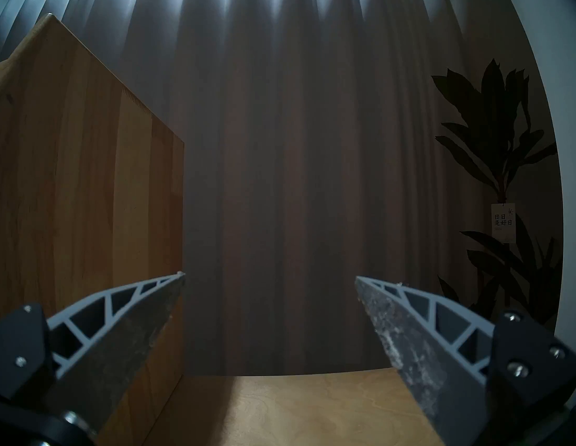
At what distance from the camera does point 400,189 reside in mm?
975

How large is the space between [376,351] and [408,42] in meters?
1.293

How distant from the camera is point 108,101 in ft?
0.613

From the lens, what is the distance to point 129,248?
237 millimetres

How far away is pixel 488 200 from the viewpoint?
39.04 inches

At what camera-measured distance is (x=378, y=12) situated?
98.0 centimetres

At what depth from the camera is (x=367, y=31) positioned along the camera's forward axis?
0.996m

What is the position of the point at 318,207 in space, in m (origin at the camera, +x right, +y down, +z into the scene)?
(0.116, -0.057, 0.954)

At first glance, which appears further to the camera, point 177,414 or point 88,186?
point 177,414

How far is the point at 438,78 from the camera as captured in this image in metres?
0.707

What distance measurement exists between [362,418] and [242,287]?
2.164 feet

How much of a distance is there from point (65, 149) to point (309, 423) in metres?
0.392

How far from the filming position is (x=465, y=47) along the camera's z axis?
3.458ft

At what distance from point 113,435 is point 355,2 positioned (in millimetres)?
1502

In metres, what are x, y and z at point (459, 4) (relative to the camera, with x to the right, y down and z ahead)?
(0.937, -1.146, 1.054)

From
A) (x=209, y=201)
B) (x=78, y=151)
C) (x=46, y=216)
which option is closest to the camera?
(x=46, y=216)

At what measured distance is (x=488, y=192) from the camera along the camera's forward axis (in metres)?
0.991

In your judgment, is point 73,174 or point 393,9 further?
point 393,9

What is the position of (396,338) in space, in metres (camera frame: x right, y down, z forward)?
(0.035, 0.038, 0.082)

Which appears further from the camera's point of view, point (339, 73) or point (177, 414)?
point (339, 73)

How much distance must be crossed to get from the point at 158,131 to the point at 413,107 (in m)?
1.043

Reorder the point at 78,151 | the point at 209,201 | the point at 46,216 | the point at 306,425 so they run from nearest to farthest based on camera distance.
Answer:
the point at 46,216, the point at 78,151, the point at 306,425, the point at 209,201

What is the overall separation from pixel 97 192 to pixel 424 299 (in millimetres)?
228
